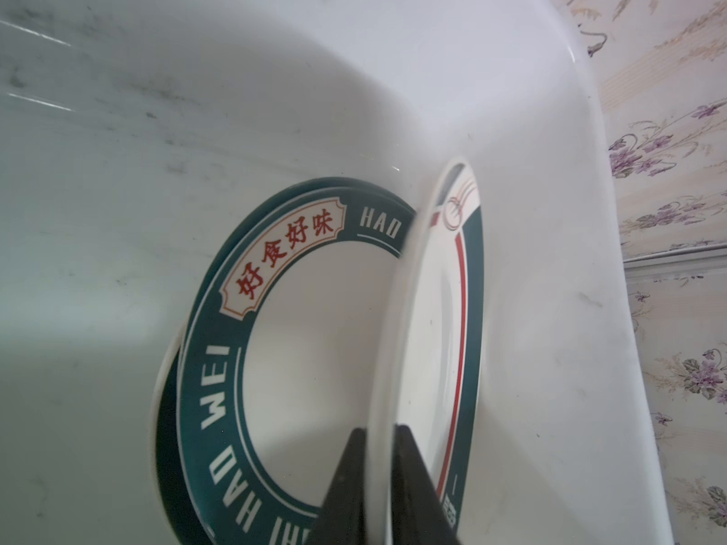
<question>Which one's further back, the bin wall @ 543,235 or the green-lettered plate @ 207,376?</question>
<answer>bin wall</answer>
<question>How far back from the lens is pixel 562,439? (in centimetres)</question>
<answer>16.8</answer>
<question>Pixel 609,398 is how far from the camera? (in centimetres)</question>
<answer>15.1</answer>
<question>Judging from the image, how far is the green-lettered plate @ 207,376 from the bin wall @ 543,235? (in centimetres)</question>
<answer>19.0</answer>
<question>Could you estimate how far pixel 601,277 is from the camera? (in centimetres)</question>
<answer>15.7</answer>
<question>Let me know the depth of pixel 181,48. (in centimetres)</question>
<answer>15.6</answer>
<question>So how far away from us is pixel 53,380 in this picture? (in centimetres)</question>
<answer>13.8</answer>
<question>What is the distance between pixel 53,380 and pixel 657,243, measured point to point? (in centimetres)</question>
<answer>80.3</answer>
